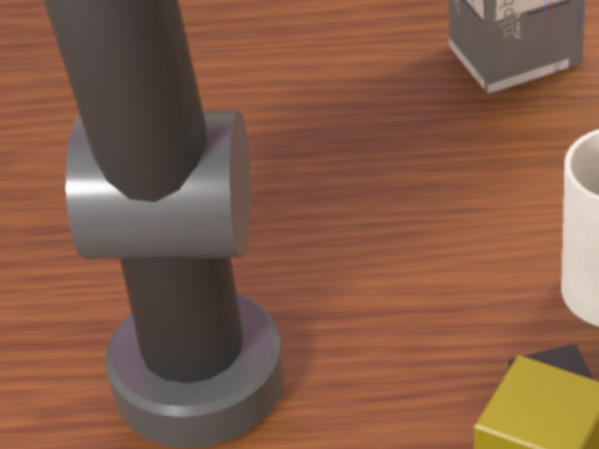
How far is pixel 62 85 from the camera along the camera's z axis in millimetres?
1235

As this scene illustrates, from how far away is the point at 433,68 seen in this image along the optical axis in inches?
47.78

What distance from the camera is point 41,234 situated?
1.121 meters

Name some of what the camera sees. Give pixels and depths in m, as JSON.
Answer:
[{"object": "cube", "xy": [544, 439], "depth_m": 0.886}]

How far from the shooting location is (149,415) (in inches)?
37.83

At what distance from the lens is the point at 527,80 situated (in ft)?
3.913

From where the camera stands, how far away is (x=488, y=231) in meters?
1.086
